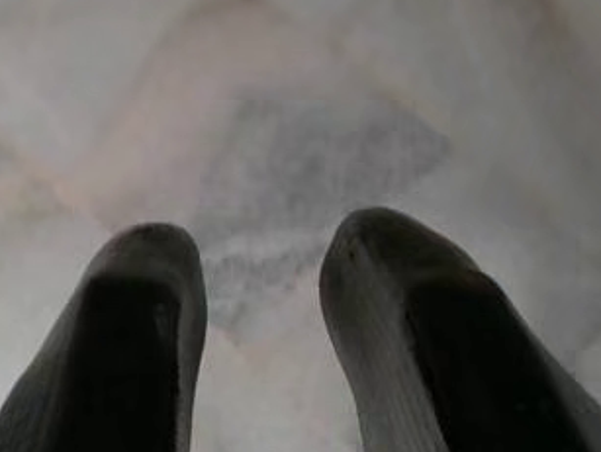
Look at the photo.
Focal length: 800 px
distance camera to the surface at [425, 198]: 69 cm
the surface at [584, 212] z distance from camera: 68 cm
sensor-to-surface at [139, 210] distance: 70 cm
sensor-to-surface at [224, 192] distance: 70 cm
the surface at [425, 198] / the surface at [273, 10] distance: 21 cm
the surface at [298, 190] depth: 70 cm
